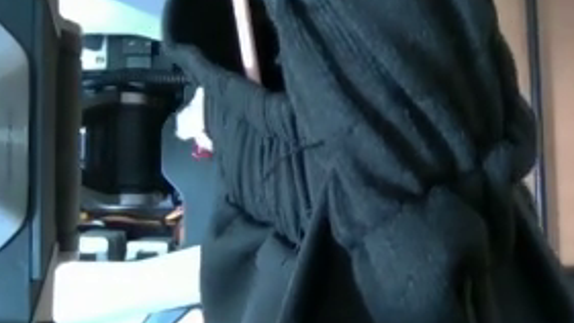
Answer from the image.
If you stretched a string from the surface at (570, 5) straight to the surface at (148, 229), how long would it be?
85.0 cm
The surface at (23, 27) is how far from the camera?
39.0 cm
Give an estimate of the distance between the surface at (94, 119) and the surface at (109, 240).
18.2 cm
